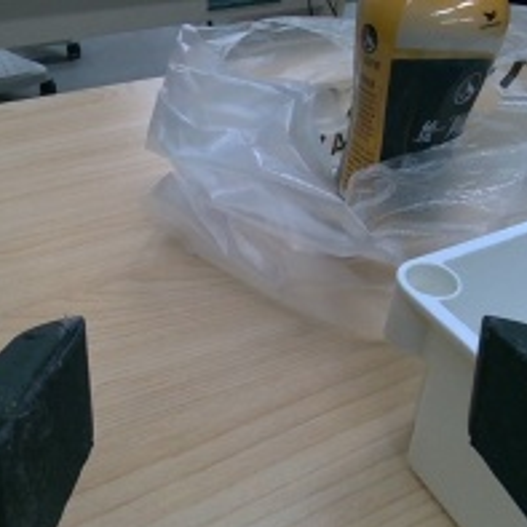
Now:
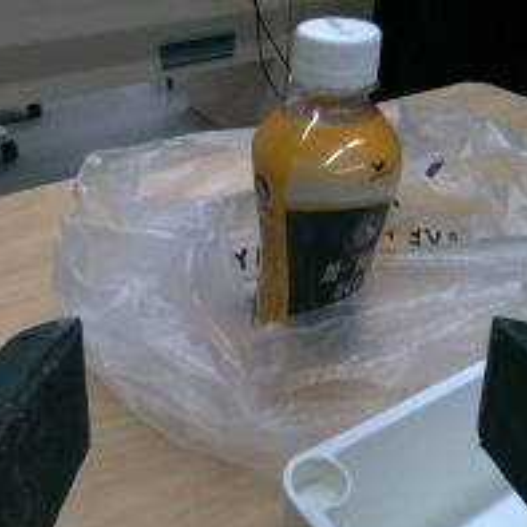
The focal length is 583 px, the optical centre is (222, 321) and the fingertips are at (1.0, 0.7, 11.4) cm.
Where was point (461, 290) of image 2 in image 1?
out of view
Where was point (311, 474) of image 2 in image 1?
[423, 275]
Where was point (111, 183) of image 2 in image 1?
[204, 52]
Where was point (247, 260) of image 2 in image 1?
[327, 145]
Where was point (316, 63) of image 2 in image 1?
out of view
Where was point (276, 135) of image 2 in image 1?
out of view
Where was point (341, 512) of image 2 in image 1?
[453, 303]
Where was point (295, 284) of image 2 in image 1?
[389, 139]
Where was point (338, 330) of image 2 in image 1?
[440, 169]
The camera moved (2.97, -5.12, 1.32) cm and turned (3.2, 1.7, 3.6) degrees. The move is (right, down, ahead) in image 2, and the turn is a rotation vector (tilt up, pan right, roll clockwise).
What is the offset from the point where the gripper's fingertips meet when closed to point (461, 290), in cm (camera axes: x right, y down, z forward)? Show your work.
Match in image 1: out of view, so can't triangulate
Estimated depth: about 20.2 cm
Right of the camera = (x - centre x) * depth / focal length = (461 - 222) * 20.2 / 583 = 8.3 cm
Down from the camera = (y - centre y) * depth / focal length = (290 - 321) * 20.2 / 583 = -1.1 cm
Offset = (right, down, depth) - fingertips = (8.3, -1.1, 20.2) - (1.0, 0.7, 11.4) = (7.3, -1.8, 8.8) cm
Between the fingers? no
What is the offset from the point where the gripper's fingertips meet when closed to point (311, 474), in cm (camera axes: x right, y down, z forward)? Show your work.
Match in image 1: (423, 275)
Lens distortion: small
With the camera's turn undone = (423, 275) rotated by (-3.2, -1.7, -3.6) degrees = (401, 296)
Parallax in y = 296 - 474 = -178 px
Pixels from centre = 296 - 321 = -25 px
Depth = (focal length * move down - pixels from centre * move ahead) / parallax = (583 * (-5.12) - (-25) * 1.32) / (-178) = (-2984.96 - (-33)) / (-178) = -2951.96 / (-178) = 16.6 cm
Right of the camera = (x - centre x) * depth / focal length = (311 - 222) * 16.6 / 583 = 2.5 cm
Down from the camera = (y - centre y) * depth / focal length = (474 - 321) * 16.6 / 583 = 4.4 cm
Offset = (right, down, depth) - fingertips = (2.5, 4.4, 16.6) - (1.0, 0.7, 11.4) = (1.5, 3.7, 5.2) cm
Between the fingers? no
